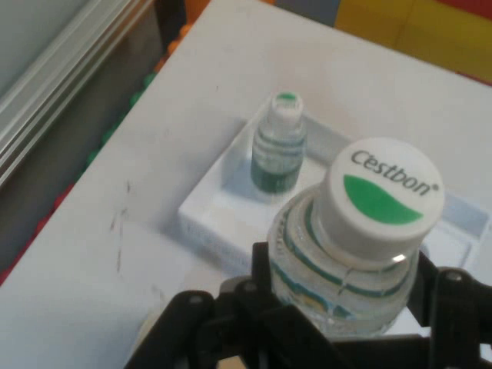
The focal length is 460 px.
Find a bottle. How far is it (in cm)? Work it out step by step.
Location: (279, 141)
Endpoints: (254, 140), (304, 145)
Apparent size = √((304 - 254)² + (145 - 140)²) = 50 px
True size ≈ 5.6 cm
Depth = focal length × true size / apparent size = 460 × 5.6 / 50 = 51.5 cm
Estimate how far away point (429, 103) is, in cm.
69.7
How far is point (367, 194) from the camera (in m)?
0.12
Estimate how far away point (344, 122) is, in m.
0.68
